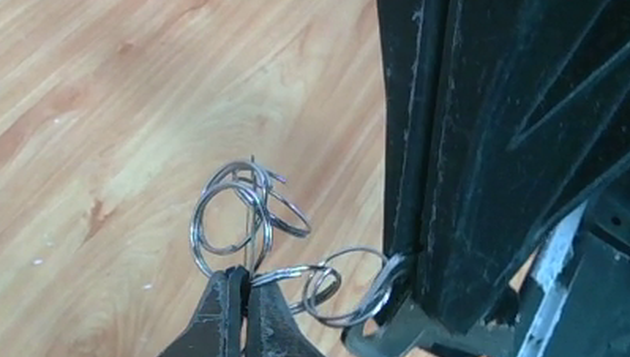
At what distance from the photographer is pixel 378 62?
44.0 cm

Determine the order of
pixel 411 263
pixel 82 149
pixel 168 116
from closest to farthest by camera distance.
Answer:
pixel 411 263, pixel 82 149, pixel 168 116

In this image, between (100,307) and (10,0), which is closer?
(100,307)

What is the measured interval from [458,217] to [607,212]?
33.0 centimetres

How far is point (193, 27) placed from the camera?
0.415m

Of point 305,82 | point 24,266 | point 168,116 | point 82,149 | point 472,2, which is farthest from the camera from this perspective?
point 305,82

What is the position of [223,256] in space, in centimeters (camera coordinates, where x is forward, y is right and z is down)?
(34.5, -4.7, 4.0)

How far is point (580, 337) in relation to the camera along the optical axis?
37.6cm

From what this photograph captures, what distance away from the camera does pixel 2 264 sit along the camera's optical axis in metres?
0.312

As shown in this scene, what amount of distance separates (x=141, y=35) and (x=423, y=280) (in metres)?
0.319

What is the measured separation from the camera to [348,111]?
0.414 meters

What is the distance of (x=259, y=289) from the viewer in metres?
0.130

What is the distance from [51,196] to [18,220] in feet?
0.067

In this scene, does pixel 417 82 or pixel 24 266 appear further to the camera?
pixel 24 266

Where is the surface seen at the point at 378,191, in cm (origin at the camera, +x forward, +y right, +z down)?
(39.1, 3.4, 0.8)

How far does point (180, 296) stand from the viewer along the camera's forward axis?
32.9 cm

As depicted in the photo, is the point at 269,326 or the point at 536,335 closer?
the point at 269,326

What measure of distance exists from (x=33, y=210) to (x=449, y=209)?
267mm

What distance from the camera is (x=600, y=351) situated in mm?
373

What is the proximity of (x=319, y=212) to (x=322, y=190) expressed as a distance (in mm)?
14

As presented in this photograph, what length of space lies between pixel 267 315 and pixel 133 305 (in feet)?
0.731

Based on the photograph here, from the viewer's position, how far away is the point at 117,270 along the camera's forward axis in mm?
326

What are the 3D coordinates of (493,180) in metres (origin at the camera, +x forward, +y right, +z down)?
(0.118, 0.030, 0.001)
